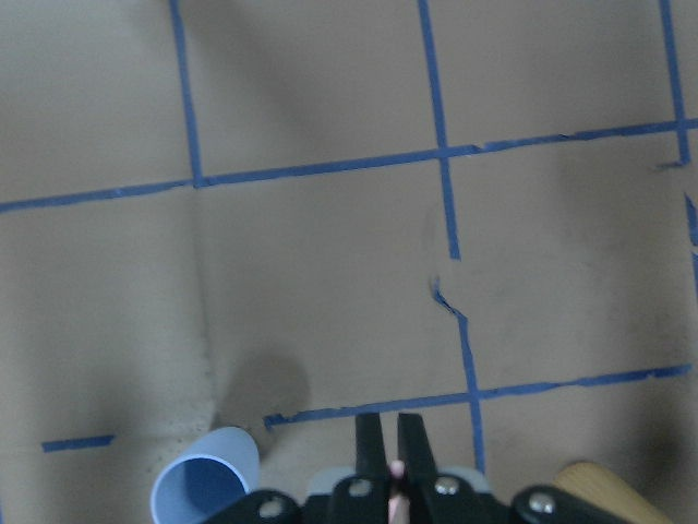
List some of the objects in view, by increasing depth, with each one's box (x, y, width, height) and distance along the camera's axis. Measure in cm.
- blue tape: [169, 0, 36, 188], 48.9 cm
- blue tape: [659, 0, 32, 165], 48.9 cm
- light blue cup: [151, 427, 109, 97], 49.1 cm
- blue tape: [0, 180, 192, 34], 49.2 cm
- blue tape: [432, 279, 54, 195], 49.4 cm
- blue tape: [480, 364, 213, 36], 49.5 cm
- blue tape: [264, 393, 207, 36], 49.6 cm
- blue tape: [41, 434, 74, 19], 49.7 cm

